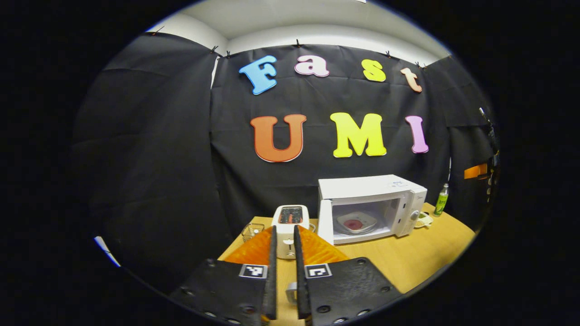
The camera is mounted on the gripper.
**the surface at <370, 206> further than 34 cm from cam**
yes

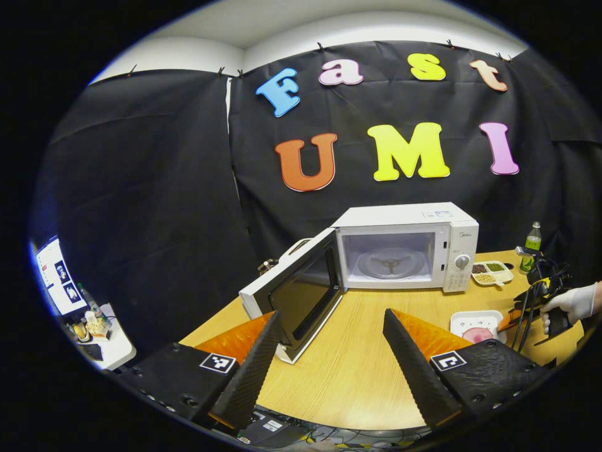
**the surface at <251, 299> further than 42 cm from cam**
no

